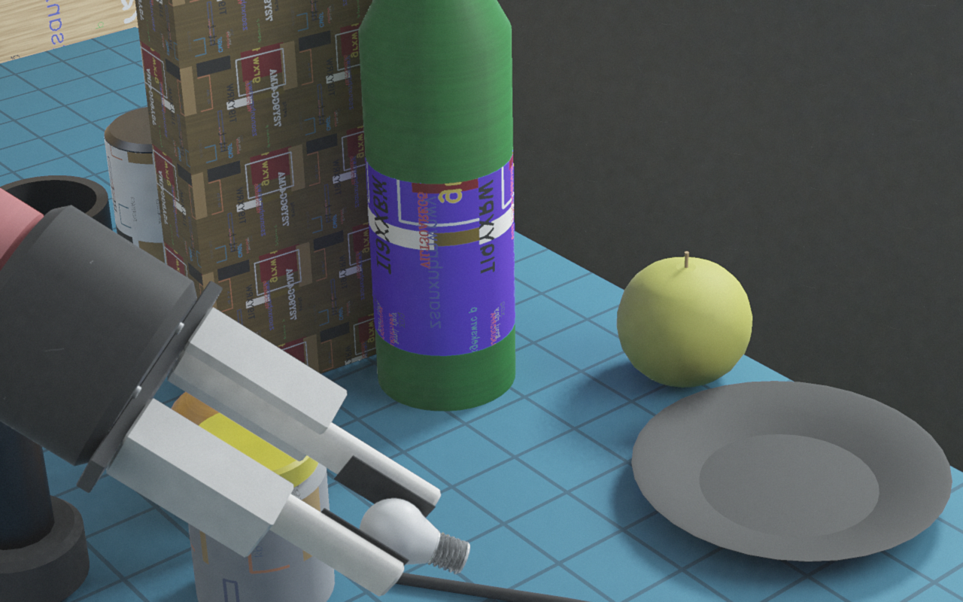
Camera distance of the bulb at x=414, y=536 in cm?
69.8 cm.
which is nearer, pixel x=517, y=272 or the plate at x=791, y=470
The plate at x=791, y=470.
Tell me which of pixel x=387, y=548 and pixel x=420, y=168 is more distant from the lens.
Pixel x=420, y=168.
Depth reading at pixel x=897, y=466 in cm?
104.2 cm.
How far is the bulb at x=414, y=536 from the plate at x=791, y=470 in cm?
40.8 cm.
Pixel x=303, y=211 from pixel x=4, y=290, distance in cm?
45.9 cm.
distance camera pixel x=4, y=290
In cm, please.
65.0 cm.
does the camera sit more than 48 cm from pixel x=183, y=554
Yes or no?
Yes.
